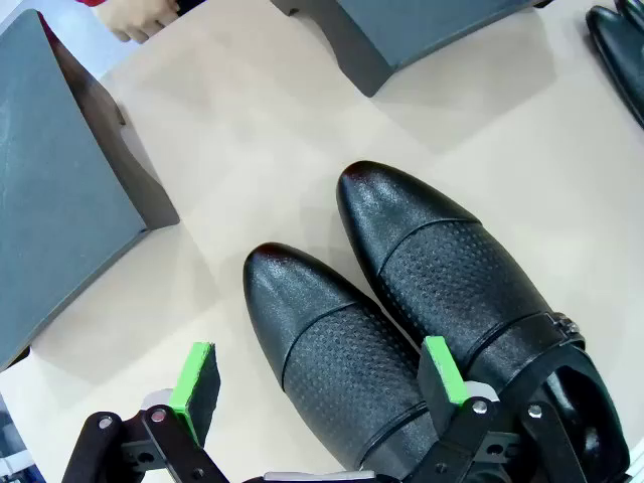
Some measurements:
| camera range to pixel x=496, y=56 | 10.5 inches |
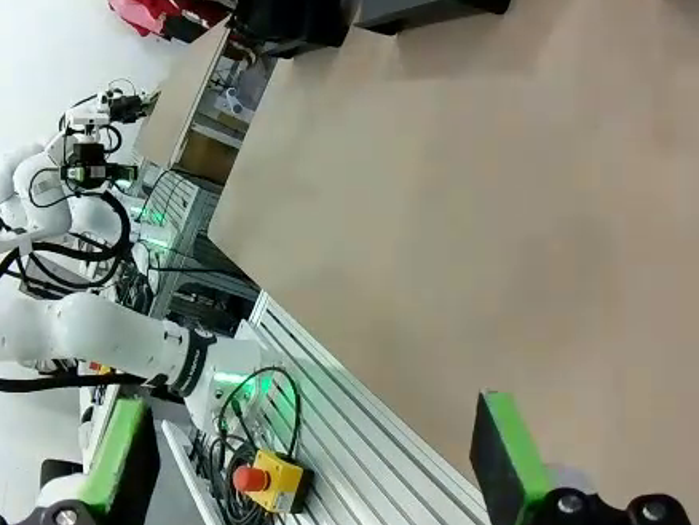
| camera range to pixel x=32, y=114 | 157.3 inches |
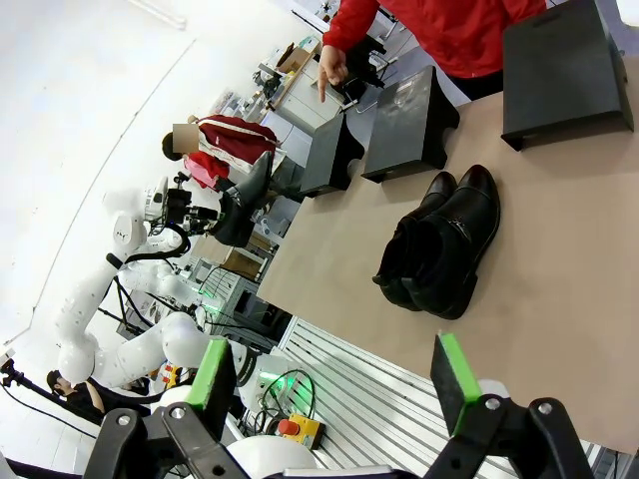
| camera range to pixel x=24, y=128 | 134.3 inches |
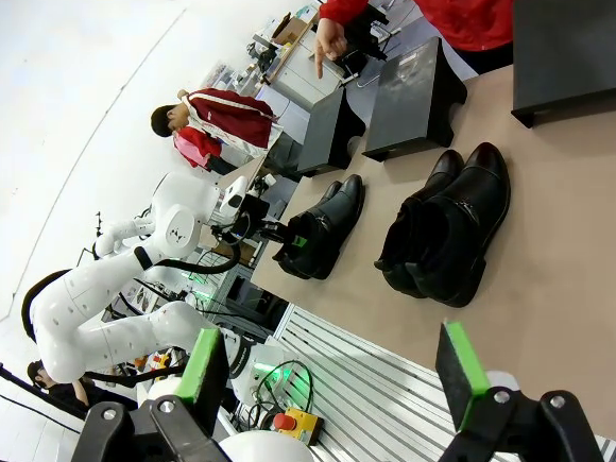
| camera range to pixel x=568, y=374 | 12.4 inches |
